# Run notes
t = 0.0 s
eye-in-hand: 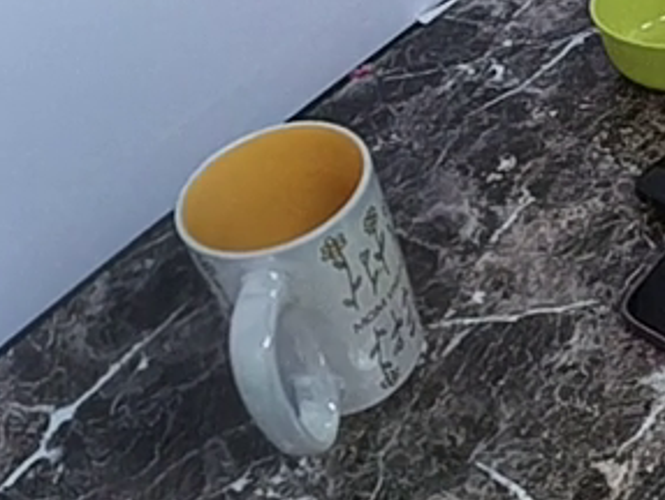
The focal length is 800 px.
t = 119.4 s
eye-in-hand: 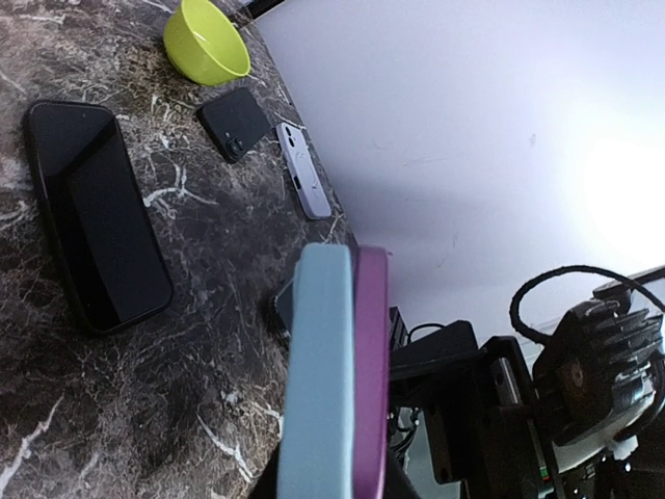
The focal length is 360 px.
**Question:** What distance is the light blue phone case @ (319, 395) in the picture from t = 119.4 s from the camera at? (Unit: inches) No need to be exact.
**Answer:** The light blue phone case @ (319, 395) in the picture from t = 119.4 s appears at a camera distance of 2 inches.

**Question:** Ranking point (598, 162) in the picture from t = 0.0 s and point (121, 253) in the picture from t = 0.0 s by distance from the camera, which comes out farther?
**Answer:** Comparing how far point (598, 162) in the picture from t = 0.0 s and point (121, 253) in the picture from t = 0.0 s are from the camera, the farther is point (121, 253) in the picture from t = 0.0 s.

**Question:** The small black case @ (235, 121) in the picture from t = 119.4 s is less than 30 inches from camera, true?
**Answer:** yes

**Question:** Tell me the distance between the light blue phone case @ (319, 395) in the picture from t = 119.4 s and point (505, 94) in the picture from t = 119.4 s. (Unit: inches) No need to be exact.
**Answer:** The light blue phone case @ (319, 395) in the picture from t = 119.4 s and point (505, 94) in the picture from t = 119.4 s sit about 28 inches from each other.

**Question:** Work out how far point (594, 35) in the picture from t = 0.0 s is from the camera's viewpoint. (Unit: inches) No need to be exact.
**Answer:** Point (594, 35) in the picture from t = 0.0 s is at a depth of 22 inches.

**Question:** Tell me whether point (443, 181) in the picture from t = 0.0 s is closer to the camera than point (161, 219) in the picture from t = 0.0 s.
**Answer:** yes

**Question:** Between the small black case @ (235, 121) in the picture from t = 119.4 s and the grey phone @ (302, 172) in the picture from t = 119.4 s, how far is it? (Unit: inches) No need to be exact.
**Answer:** The direct distance between the grey phone @ (302, 172) in the picture from t = 119.4 s and the small black case @ (235, 121) in the picture from t = 119.4 s works out to 6 inches.

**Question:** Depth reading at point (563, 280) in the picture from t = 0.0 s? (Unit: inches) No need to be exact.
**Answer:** The estimated depth of point (563, 280) in the picture from t = 0.0 s from the camera is 16 inches.

